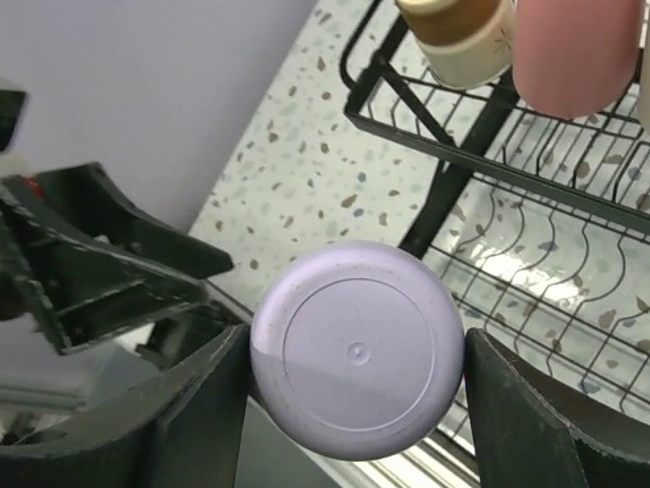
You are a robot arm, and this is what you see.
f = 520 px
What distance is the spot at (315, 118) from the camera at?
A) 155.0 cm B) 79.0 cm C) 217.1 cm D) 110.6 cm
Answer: B)
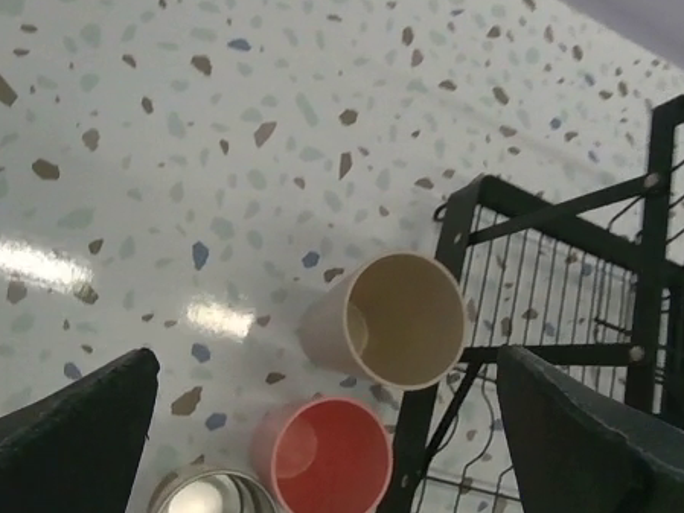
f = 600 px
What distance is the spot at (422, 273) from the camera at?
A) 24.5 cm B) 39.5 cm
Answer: B)
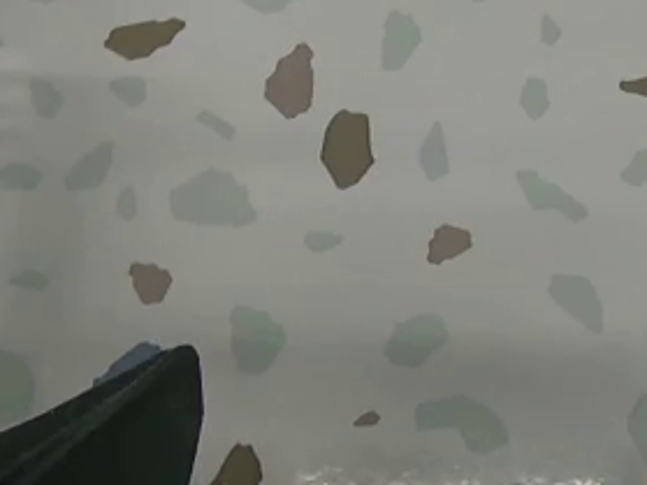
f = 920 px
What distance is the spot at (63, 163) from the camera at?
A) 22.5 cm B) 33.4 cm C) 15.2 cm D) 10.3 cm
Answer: A)
